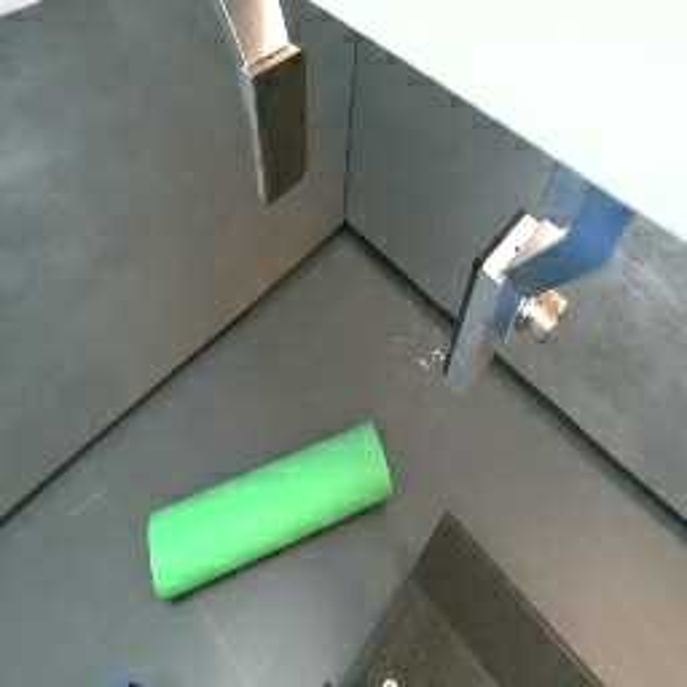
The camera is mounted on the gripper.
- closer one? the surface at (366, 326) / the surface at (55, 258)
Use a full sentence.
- Out of the surface at (366, 326) and the surface at (55, 258), closest to the camera is the surface at (55, 258).
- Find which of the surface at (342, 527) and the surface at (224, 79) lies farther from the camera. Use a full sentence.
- Between the surface at (342, 527) and the surface at (224, 79), the greater distance from the camera belongs to the surface at (224, 79).
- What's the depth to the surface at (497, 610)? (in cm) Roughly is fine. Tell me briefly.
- The surface at (497, 610) sits 23 centimeters from the camera.
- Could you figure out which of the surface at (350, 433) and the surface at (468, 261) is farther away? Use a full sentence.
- From the camera's viewpoint, the farther of the surface at (350, 433) and the surface at (468, 261) is the surface at (468, 261).
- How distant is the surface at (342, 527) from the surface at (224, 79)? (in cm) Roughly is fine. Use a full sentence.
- The distance of the surface at (224, 79) from the surface at (342, 527) is about 28 centimeters.
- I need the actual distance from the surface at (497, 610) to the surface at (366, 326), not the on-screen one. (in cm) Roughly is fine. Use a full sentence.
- A straight line from the surface at (497, 610) to the surface at (366, 326) would be 19 centimeters long.
